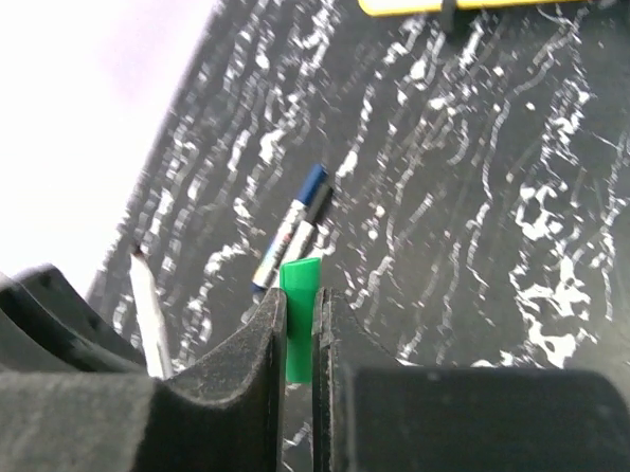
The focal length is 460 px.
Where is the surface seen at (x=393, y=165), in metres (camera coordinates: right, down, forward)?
(0.071, -0.063, 0.414)

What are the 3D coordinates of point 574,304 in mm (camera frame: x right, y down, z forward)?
(167, 44, 287)

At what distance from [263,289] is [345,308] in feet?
1.144

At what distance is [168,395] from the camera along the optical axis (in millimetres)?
39

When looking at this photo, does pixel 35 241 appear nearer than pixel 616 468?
No

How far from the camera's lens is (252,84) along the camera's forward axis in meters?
0.596

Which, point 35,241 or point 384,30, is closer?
point 384,30

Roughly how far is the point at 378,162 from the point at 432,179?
6.1 cm

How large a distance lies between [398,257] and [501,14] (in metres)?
0.232

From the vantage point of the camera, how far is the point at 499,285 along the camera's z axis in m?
0.321

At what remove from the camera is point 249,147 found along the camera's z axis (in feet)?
1.821

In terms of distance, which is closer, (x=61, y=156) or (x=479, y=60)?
(x=479, y=60)

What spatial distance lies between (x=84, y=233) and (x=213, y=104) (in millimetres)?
273

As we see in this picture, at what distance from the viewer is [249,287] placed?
47.5cm

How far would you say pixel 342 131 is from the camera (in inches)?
18.38

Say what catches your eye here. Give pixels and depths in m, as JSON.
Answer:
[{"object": "blue-capped pen", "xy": [285, 234], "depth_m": 0.458}]

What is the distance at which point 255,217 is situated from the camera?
50.5 centimetres

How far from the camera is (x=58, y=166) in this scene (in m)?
0.648
